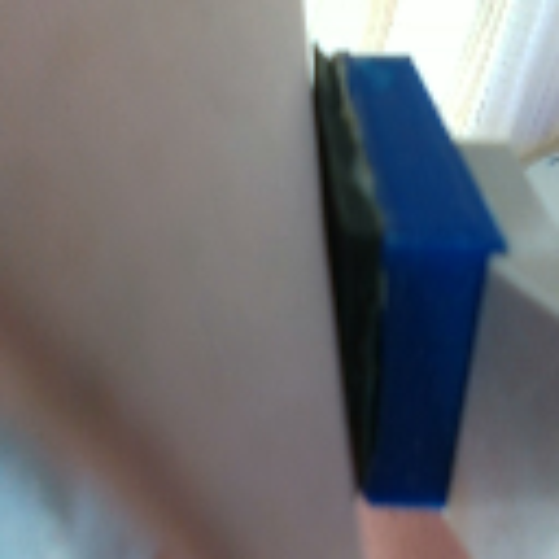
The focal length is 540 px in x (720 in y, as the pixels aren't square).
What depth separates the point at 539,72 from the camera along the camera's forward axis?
52.1 cm

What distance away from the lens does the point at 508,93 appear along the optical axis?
1.714 ft

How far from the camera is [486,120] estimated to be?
0.53m

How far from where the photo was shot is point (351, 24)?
484 mm

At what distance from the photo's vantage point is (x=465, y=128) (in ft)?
1.73

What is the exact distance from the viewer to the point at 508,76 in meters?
0.52

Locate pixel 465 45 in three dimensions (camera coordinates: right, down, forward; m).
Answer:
(0.171, -0.161, 0.504)

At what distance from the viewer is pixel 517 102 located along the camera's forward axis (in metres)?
0.53

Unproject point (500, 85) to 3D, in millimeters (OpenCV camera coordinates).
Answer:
(209, -138, 519)

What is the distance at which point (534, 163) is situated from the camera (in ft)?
1.79

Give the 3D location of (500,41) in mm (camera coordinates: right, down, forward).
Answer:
(205, -165, 508)

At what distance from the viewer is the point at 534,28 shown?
509 millimetres
